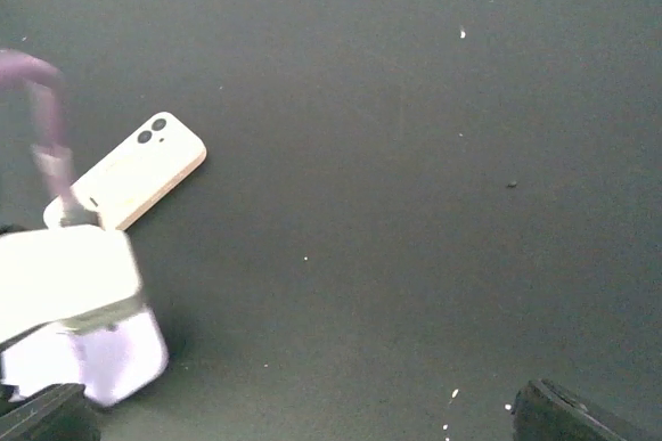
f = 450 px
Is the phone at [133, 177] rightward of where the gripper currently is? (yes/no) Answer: No
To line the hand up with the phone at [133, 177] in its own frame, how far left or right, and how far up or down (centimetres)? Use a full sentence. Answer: The sideways and vertical offset from the gripper's axis to the phone at [133, 177] is 14.9 cm left and 4.3 cm down.
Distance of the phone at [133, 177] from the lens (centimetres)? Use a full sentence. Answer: The phone at [133, 177] sits 39.4 cm from the camera.
